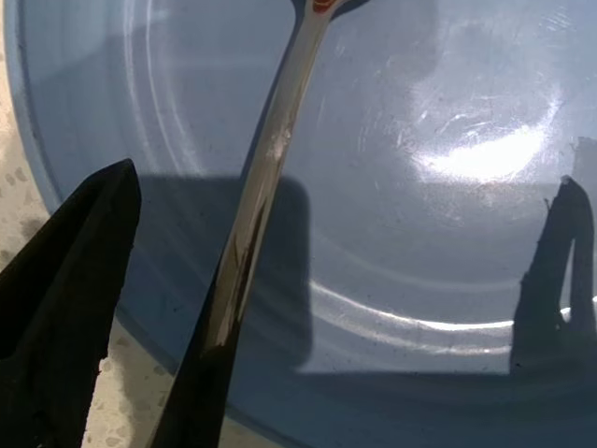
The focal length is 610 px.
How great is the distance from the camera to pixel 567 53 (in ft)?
0.456

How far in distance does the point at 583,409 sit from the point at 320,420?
0.056 metres

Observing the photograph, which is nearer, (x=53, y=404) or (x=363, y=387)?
(x=53, y=404)

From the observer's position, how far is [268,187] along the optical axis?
137mm

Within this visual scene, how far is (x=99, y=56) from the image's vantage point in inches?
5.40

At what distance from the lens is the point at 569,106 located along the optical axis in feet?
0.455

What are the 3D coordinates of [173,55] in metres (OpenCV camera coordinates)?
(-0.029, -0.039, 0.141)

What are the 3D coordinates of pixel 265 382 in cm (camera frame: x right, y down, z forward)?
(-0.7, 3.3, 12.7)

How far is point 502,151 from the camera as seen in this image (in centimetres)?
14.0

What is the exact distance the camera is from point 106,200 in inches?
3.87

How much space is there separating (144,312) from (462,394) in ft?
0.230

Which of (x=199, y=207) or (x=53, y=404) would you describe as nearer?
(x=53, y=404)

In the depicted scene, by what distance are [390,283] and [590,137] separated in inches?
2.26

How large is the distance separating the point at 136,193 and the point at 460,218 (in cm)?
7.3

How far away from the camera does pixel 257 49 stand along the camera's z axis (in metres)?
0.142

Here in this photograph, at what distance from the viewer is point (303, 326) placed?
13.6cm

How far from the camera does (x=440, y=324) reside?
137mm

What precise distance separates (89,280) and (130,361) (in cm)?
6.2

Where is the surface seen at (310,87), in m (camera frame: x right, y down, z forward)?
(0.003, -0.032, 0.143)

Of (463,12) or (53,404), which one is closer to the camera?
(53,404)

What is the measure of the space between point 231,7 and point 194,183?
4.2 cm
